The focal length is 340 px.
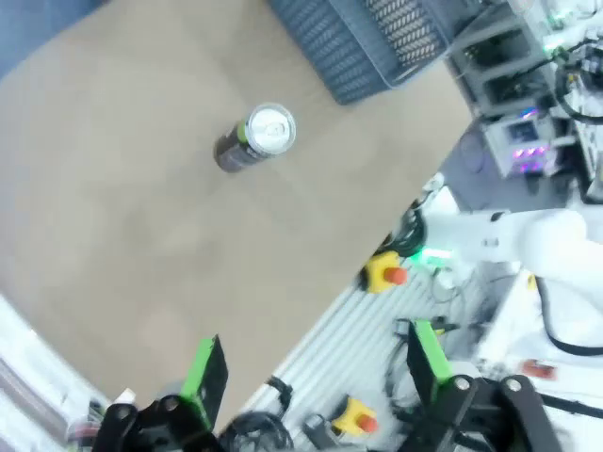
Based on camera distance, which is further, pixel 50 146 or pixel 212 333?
pixel 212 333

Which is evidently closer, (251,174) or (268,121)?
(268,121)

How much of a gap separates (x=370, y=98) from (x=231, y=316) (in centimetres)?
45.0

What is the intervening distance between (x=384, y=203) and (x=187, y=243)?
0.353 metres

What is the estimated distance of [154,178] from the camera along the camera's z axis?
16.43 inches

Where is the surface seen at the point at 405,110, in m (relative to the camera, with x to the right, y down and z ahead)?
(0.208, -0.244, 0.640)

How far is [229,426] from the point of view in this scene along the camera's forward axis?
0.581 metres

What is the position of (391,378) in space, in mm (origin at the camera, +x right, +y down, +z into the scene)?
(229, 375, 804)

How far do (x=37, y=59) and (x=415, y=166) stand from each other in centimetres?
68.4

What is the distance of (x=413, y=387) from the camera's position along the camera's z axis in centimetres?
84.8

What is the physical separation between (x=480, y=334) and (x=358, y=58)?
0.970 m

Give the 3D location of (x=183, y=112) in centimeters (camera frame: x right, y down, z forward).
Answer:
(-16.3, -16.4, 43.3)

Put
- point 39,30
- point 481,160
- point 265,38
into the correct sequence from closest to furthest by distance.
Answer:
point 39,30, point 265,38, point 481,160

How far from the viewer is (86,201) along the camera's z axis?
14.67 inches

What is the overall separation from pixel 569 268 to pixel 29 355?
0.870 m

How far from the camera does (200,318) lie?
1.469 ft

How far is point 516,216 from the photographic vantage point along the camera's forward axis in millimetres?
629

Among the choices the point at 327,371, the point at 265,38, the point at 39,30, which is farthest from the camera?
the point at 327,371

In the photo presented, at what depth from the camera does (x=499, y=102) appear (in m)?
2.059

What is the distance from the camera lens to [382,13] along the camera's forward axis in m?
0.580

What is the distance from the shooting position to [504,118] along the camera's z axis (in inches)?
83.27

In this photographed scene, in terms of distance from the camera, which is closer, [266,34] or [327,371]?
[266,34]

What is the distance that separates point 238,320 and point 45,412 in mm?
321
